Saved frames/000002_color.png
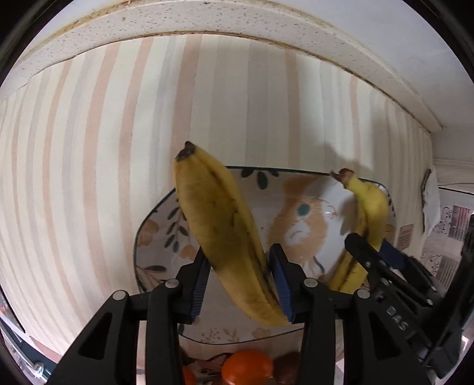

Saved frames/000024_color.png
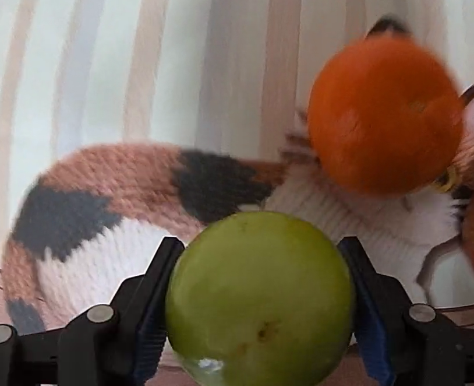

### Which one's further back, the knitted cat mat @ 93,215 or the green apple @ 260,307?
the knitted cat mat

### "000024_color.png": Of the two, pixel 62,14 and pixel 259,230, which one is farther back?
pixel 62,14

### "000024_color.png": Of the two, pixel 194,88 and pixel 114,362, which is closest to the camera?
pixel 114,362

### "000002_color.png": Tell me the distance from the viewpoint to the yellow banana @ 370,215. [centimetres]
approx. 13.1 centimeters

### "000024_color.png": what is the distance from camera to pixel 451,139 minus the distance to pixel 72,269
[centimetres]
approx. -4.7 centimeters

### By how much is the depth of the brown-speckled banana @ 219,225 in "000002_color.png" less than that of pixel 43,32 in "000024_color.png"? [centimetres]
6.2 centimeters

